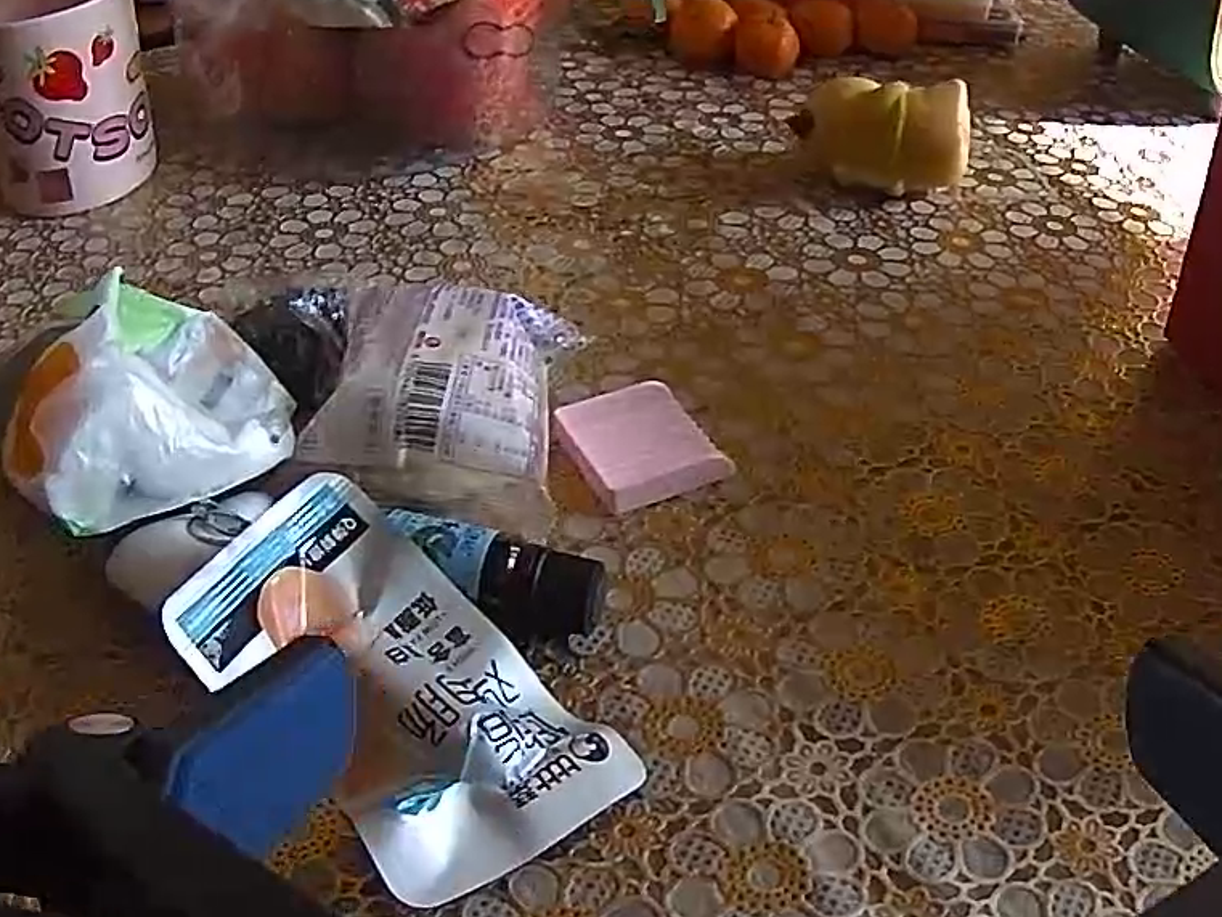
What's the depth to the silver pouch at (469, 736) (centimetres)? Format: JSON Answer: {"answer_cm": 25.9}
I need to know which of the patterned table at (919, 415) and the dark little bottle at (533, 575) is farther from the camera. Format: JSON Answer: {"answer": "patterned table"}
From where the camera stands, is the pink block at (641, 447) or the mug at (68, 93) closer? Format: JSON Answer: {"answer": "pink block"}
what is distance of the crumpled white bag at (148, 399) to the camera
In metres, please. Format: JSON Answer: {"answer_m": 0.283}
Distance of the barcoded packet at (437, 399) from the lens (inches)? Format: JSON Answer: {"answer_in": 12.7}
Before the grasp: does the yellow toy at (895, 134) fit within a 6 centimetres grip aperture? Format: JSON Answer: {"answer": true}
